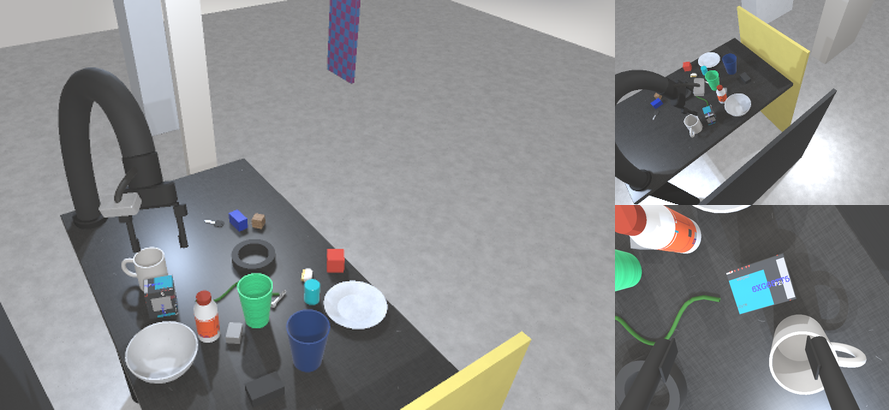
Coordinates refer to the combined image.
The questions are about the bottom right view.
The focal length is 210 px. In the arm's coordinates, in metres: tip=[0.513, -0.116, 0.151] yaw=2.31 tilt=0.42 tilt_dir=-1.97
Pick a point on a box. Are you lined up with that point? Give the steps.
Box: pixel (761, 284)
Spot straight below the gripper: (763, 308)
Error right in the picture ~ 0.007 m
Error up in the picture ~ 0.039 m
Picture right, in the arm's axes = (cos(yaw), sin(yaw)) = (cos(2.31), sin(2.31)) = (-0.674, 0.739)
Picture up, in the arm's axes = (-sin(yaw), cos(yaw)) = (-0.739, -0.674)
Move = error right * picture right + error up * picture up = 0.007 * (-0.674, 0.739) + 0.039 * (-0.739, -0.674) = (-0.034, -0.021) m
Goal = tip + move = (0.513, -0.116) + (-0.034, -0.021) = (0.479, -0.137) m
Length of the move = sqrt((-0.034)**2 + (-0.021)**2) = 0.040 m
Lined up (within 0.02 m)? 0.040 >= 0.02, so no
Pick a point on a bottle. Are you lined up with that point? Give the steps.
Bottle: pixel (657, 227)
Spot straight below the gripper: (763, 308)
Error right in the picture ~ -0.093 m
Error up in the picture ~ 0.094 m
Picture right, in the arm's axes = (cos(yaw), sin(yaw)) = (cos(2.31), sin(2.31)) = (-0.674, 0.739)
Picture up, in the arm's axes = (-sin(yaw), cos(yaw)) = (-0.739, -0.674)
Move = error right * picture right + error up * picture up = -0.093 * (-0.674, 0.739) + 0.094 * (-0.739, -0.674) = (-0.007, -0.132) m
Goal = tip + move = (0.513, -0.116) + (-0.007, -0.132) = (0.506, -0.248) m
Length of the move = sqrt((-0.007)**2 + (-0.132)**2) = 0.132 m
Lined up (within 0.02 m)? 0.132 >= 0.02, so no
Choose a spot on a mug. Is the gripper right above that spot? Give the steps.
Mug: pixel (794, 356)
Spot straight below the gripper: (763, 308)
Error right in the picture ~ 0.043 m
Error up in the picture ~ -0.067 m
Picture right, in the arm's axes = (cos(yaw), sin(yaw)) = (cos(2.31), sin(2.31)) = (-0.674, 0.739)
Picture up, in the arm's axes = (-sin(yaw), cos(yaw)) = (-0.739, -0.674)
Move = error right * picture right + error up * picture up = 0.043 * (-0.674, 0.739) + (-0.067) * (-0.739, -0.674) = (0.021, 0.077) m
Goal = tip + move = (0.513, -0.116) + (0.021, 0.077) = (0.534, -0.039) m
Length of the move = sqrt(0.021**2 + 0.077**2) = 0.080 m
Lined up (within 0.02 m)? 0.080 >= 0.02, so no
